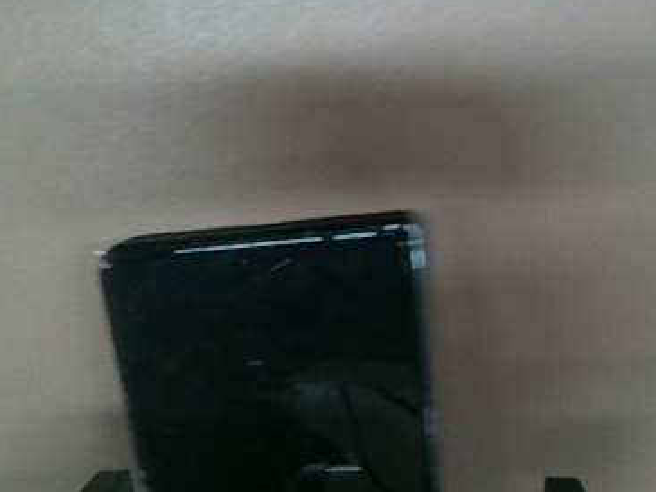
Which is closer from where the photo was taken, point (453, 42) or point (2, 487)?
point (453, 42)

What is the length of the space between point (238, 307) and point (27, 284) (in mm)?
52

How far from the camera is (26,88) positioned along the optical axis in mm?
159

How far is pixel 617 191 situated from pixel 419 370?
0.061 metres

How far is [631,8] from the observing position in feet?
0.472

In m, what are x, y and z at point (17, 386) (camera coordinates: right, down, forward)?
(-0.076, 0.035, 0.178)

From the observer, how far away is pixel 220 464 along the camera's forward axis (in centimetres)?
16.7

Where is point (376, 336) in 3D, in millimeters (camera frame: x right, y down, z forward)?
(11, 20, 157)

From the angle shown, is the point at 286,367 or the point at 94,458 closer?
the point at 286,367

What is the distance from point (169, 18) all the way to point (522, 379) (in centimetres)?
11.6

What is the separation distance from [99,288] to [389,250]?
2.74 inches

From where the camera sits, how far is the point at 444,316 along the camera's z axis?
0.165 metres

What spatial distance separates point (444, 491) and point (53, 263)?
0.365 feet

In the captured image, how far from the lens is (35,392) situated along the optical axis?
178 mm

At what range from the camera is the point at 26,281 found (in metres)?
0.170

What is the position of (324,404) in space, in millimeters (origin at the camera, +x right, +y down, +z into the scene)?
(-1, 37, 161)

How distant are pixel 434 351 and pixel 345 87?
0.066 meters

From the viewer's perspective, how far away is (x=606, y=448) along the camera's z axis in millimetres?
170

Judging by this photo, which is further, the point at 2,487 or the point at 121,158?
the point at 2,487

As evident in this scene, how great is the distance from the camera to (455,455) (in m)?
0.174

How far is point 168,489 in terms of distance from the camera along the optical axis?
17.0 cm
